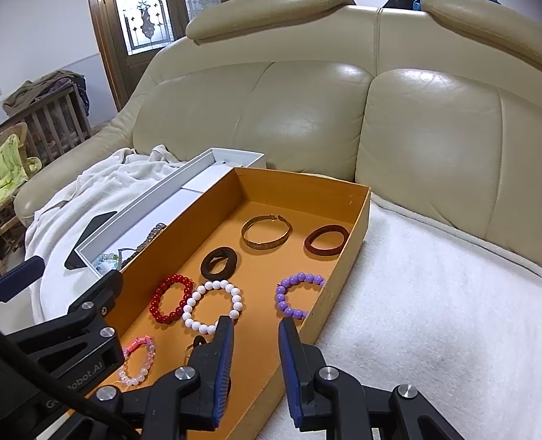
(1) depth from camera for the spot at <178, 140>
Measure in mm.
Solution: 620 mm
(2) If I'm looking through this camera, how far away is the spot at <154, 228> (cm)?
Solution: 37.7 cm
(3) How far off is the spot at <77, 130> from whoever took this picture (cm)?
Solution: 150.8 cm
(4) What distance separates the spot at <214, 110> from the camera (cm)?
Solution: 56.2 cm
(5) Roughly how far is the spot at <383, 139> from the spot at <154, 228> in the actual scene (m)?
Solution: 0.396 m
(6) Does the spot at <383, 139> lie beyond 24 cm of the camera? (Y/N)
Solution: Y
